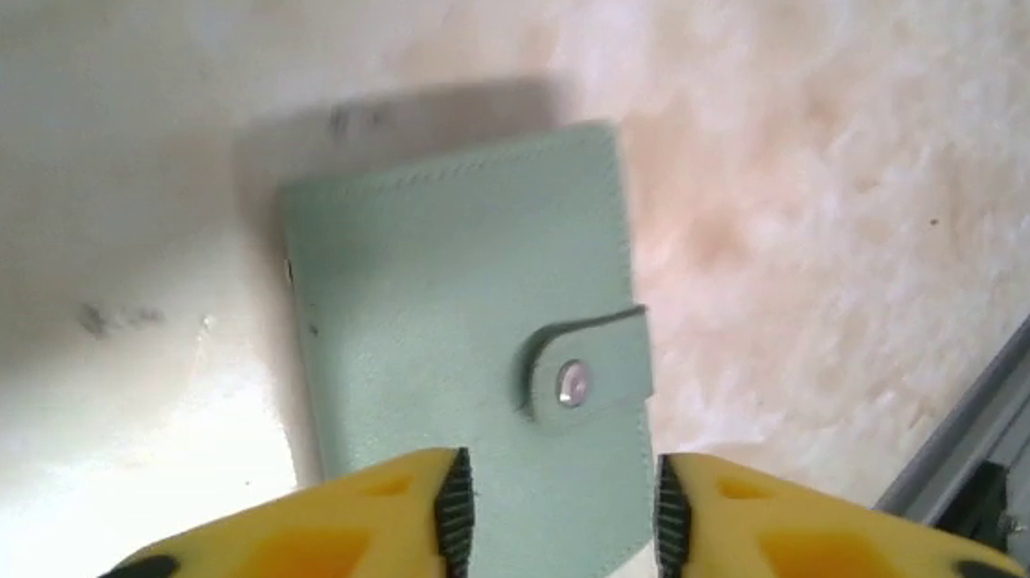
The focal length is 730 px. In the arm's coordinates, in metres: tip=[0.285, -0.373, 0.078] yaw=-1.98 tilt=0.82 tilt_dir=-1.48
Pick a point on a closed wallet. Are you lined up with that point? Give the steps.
Closed wallet: pixel (465, 326)
Spot straight below the gripper: (368, 388)
Gap right in the picture ~ 0.019 m
Gap up in the picture ~ 0.008 m
Picture right, in the arm's axes = (cos(yaw), sin(yaw)) = (cos(-1.98), sin(-1.98)) = (-0.398, -0.917)
Picture up, in the arm's axes = (-sin(yaw), cos(yaw)) = (0.917, -0.398)
Move = gap right * picture right + gap up * picture up = 0.019 * (-0.398, -0.917) + 0.008 * (0.917, -0.398) = (0.000, -0.021) m
Target = tip + move = (0.285, -0.373) + (0.000, -0.021) = (0.285, -0.394) m
Length of the move = sqrt(0.000**2 + (-0.021)**2) = 0.021 m
Lined up (within 0.02 m)? 0.021 >= 0.02, so no
